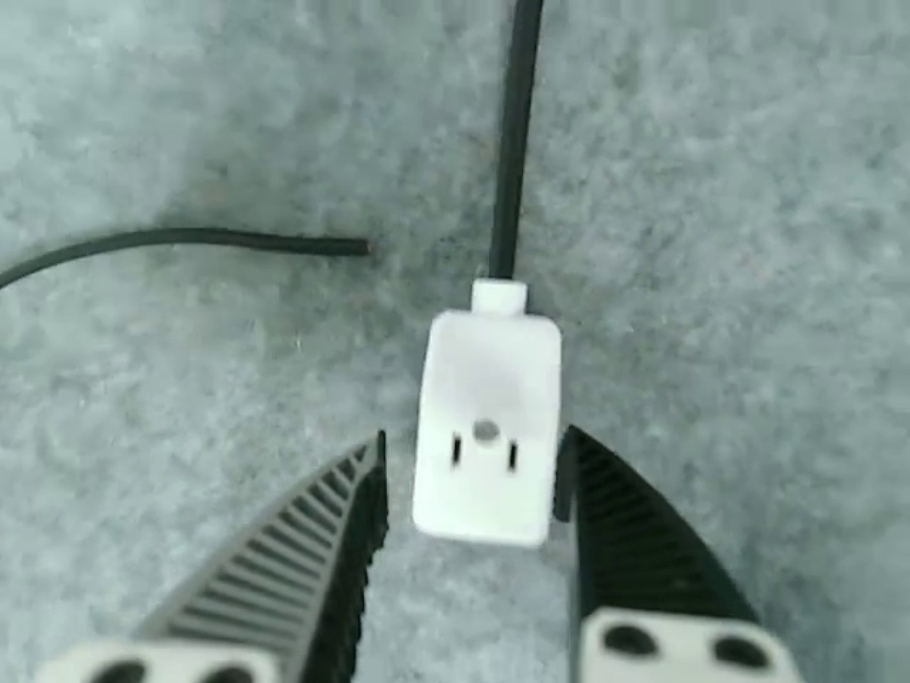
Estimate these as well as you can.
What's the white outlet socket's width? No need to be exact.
1 inch
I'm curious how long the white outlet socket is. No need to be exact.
2 inches
